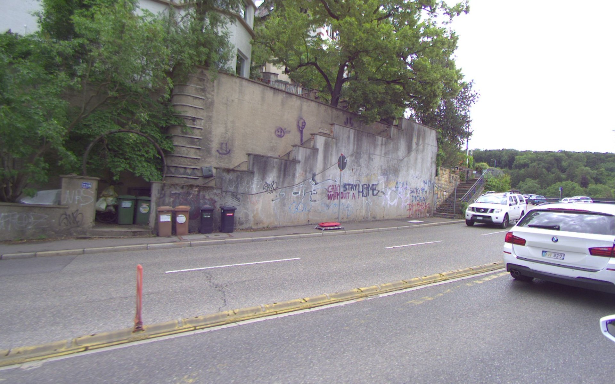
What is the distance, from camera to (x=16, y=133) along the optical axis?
29.0ft

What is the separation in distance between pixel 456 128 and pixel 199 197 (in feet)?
90.1

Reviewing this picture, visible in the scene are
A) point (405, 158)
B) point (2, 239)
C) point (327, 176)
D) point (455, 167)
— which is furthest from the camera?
point (455, 167)

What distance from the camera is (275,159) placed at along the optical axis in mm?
12649

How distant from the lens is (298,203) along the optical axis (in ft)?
44.1

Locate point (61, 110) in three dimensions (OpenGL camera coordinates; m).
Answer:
(-7.28, 2.36, -9.24)

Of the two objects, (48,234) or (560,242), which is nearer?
(560,242)

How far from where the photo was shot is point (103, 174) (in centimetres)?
1247

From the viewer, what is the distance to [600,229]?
162 inches

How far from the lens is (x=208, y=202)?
11245 mm

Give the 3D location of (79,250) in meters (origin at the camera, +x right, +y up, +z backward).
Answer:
(-5.93, -1.39, -8.12)

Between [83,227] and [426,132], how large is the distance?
1750 cm

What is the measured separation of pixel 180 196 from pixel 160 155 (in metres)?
1.51

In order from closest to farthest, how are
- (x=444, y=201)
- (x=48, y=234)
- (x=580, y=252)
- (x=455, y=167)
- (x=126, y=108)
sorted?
1. (x=580, y=252)
2. (x=48, y=234)
3. (x=126, y=108)
4. (x=444, y=201)
5. (x=455, y=167)

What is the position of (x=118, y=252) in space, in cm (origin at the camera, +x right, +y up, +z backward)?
(-486, -142, -799)

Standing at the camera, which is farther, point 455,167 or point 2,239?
point 455,167

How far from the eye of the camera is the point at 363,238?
35.7 feet

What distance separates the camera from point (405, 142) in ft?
58.9

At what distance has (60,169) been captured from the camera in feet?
35.3

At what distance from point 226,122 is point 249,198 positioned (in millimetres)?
3527

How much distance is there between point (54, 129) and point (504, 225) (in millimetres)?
10159

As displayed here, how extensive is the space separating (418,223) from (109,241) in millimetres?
13059

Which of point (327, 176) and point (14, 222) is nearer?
point (14, 222)
